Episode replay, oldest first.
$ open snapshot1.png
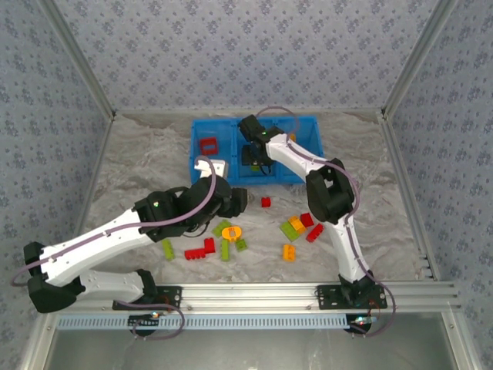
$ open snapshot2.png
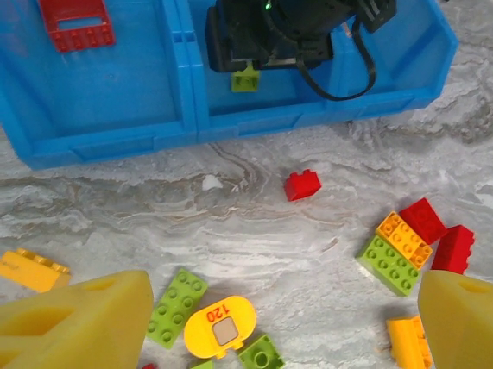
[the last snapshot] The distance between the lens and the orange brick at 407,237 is 37.9 centimeters.
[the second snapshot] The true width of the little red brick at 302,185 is 4.1 centimeters.
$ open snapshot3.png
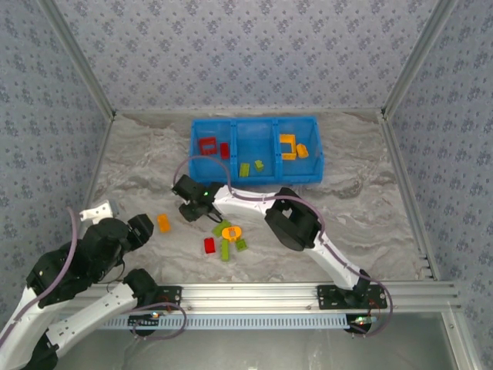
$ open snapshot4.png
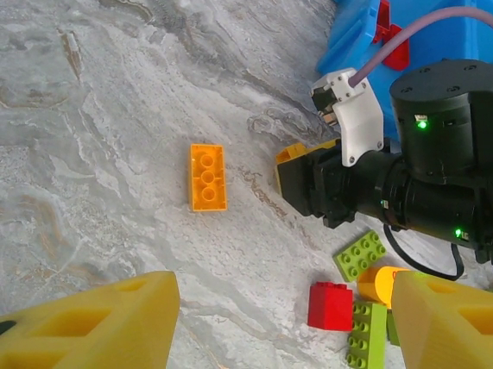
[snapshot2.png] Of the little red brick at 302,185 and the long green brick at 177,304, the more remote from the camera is the little red brick.
